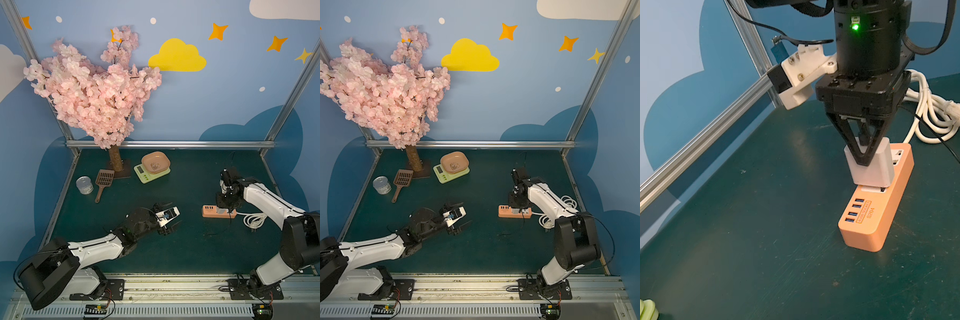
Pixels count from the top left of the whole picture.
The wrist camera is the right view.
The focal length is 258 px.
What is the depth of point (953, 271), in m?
0.245
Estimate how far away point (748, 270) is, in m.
0.342
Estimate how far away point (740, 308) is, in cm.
30.6
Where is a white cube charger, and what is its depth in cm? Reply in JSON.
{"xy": [875, 172], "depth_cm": 30.6}
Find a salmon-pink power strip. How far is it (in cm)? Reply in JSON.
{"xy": [869, 224], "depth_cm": 28.5}
